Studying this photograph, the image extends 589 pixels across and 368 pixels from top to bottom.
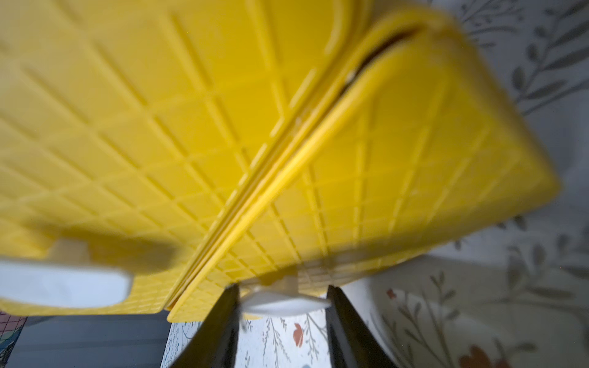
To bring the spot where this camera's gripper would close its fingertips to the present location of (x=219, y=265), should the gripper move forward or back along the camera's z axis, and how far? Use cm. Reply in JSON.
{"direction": "back", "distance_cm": 2.1}

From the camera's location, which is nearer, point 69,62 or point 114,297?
point 69,62

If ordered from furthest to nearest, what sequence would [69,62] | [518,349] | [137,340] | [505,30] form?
[137,340] → [505,30] → [518,349] → [69,62]

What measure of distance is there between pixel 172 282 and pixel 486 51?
159 mm

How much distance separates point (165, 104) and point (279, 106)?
0.065 ft

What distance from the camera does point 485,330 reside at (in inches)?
2.41

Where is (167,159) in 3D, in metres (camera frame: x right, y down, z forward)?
(-0.024, -0.004, 0.042)

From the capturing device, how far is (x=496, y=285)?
0.201ft

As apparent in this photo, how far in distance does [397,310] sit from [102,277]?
0.10 metres

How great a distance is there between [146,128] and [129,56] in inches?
0.42

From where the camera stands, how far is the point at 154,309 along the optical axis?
4.82 inches

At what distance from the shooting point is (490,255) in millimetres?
64

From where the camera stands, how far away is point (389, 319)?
0.09 metres

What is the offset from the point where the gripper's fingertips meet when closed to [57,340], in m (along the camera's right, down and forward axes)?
(-0.526, 0.294, 0.380)

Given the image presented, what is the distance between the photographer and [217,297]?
10.8 cm

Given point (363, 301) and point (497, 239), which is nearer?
point (497, 239)

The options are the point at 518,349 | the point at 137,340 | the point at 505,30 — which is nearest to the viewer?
the point at 518,349

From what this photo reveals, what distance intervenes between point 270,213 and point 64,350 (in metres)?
0.75

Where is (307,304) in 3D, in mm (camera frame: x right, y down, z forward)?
(9, 47, 84)

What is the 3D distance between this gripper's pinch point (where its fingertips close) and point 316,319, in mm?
40

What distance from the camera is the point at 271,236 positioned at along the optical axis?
6.2 centimetres

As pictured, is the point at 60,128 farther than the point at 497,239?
No

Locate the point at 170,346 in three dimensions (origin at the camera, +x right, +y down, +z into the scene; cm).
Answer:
(-26.1, 35.5, 47.1)

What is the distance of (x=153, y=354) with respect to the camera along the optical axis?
0.56 metres

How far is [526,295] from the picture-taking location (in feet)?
0.19

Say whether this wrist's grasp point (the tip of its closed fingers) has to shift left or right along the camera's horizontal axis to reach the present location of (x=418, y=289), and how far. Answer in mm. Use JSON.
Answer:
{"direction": "right", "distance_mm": 50}

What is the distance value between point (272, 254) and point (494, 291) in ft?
0.22
